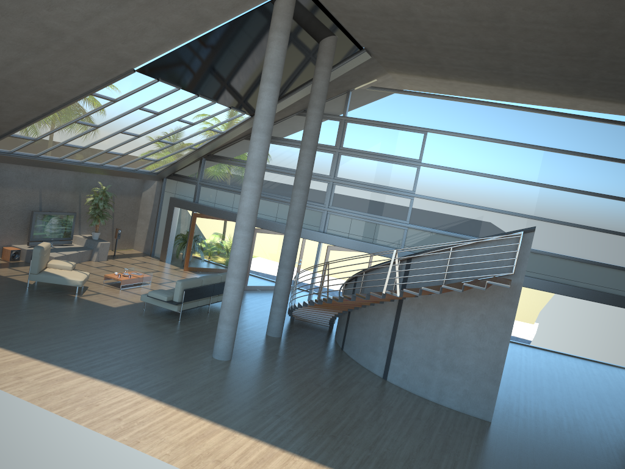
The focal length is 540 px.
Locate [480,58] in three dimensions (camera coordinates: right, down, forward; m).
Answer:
(3.79, -3.98, 12.23)

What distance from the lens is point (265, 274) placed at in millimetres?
17371

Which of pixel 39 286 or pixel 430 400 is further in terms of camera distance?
pixel 39 286

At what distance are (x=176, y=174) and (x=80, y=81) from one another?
823 centimetres

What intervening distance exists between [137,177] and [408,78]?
938 centimetres

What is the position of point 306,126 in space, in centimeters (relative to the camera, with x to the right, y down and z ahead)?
(-13, -243, 1216)

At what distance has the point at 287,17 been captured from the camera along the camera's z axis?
32.3ft

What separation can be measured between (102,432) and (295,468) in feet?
8.29

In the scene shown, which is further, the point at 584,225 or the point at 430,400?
the point at 584,225

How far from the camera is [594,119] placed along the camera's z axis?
14.2 metres

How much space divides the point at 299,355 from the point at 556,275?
25.1 ft

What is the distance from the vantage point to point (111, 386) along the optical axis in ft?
27.5

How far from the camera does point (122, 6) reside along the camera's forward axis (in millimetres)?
8839

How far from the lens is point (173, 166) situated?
18144mm

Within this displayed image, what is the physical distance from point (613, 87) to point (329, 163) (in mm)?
7548

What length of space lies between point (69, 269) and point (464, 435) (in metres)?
9.90

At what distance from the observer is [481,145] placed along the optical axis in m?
14.9

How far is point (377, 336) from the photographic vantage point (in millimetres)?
11347

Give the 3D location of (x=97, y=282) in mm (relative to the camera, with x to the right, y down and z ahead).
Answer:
(-5749, 1280, 14464)

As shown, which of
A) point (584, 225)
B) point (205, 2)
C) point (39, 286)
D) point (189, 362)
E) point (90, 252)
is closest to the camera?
point (205, 2)

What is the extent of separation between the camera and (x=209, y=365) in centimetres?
1002

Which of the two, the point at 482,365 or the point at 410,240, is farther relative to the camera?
the point at 410,240

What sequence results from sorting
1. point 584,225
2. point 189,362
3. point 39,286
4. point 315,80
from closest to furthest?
point 189,362 < point 315,80 < point 39,286 < point 584,225
